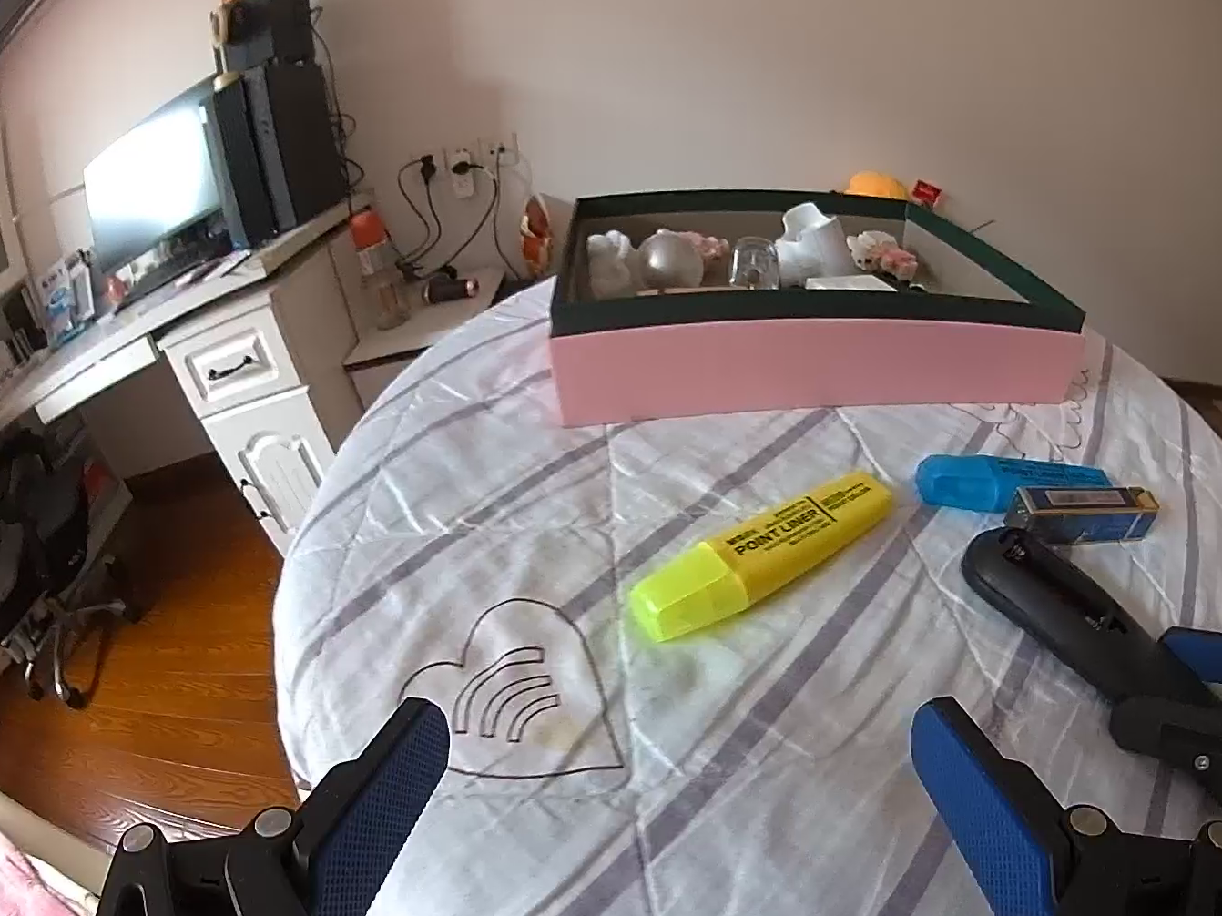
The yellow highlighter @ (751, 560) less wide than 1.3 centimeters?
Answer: No
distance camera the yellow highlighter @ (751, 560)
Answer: Approximately 17.1 centimeters
